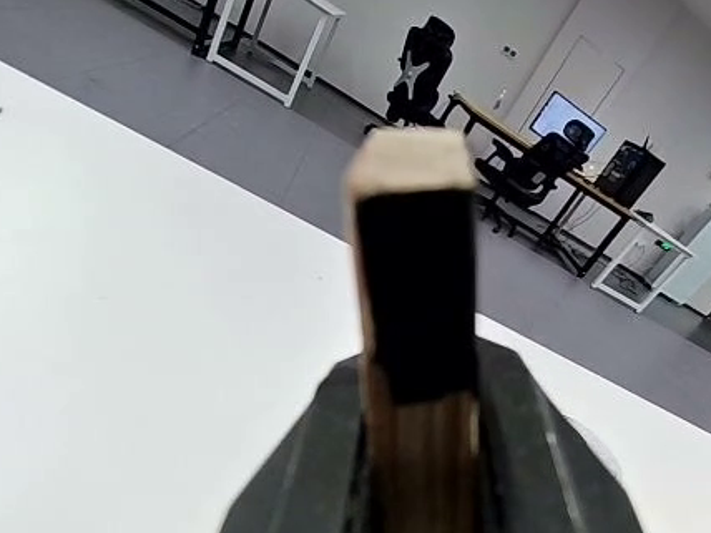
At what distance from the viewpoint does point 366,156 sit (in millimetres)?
64

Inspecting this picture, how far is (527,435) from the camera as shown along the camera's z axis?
0.200 feet

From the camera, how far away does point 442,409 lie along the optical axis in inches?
2.36

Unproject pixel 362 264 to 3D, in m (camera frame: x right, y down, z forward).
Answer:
(0.001, 0.000, 0.058)

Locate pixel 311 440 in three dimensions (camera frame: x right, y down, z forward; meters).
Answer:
(-0.006, 0.023, 0.064)

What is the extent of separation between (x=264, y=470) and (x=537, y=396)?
39mm

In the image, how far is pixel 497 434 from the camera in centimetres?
6.2

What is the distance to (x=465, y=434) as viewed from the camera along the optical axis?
6.1cm

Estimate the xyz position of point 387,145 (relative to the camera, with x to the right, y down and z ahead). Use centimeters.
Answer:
(0.4, -1.5, 6.6)

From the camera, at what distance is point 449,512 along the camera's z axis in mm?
64

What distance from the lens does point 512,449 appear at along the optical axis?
2.34 inches

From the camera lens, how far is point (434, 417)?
60 mm

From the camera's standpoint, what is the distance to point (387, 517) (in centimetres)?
6.4
